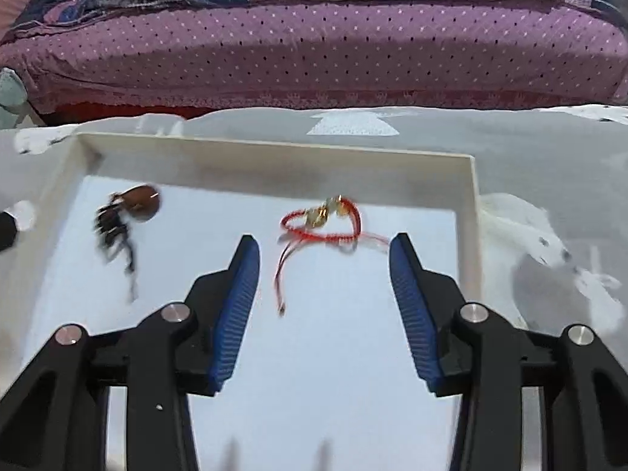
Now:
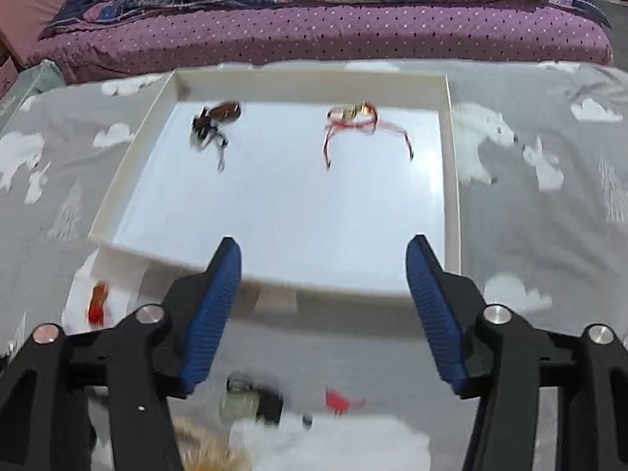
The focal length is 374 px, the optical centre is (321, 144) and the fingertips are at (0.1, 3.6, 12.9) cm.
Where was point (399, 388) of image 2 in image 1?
out of view
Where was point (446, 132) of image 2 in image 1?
[469, 249]
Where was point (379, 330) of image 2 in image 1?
out of view
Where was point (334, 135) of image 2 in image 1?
[293, 254]
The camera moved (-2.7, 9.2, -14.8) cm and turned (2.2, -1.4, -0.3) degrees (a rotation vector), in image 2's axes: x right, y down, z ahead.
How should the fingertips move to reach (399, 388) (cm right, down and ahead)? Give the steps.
In image 1: out of view, so can't triangulate
Depth ≈ 22.9 cm
Right of the camera ≈ 5.8 cm
Down from the camera ≈ 18.0 cm
From the fingertips = (right, down, depth) − fingertips = (5.8, 18.0, 22.9) − (0.1, 3.6, 12.9) = (5.7, 14.4, 10.0) cm
Would the fingertips close on that exact spot? no
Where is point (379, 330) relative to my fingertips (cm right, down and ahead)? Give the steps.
In image 1: out of view, so can't triangulate
Depth ≈ 26.1 cm
Right of the camera ≈ 4.5 cm
Down from the camera ≈ 14.3 cm
From the fingertips = (right, down, depth) − fingertips = (4.5, 14.3, 26.1) − (0.1, 3.6, 12.9) = (4.4, 10.7, 13.2) cm
Would the fingertips close on that exact spot? no
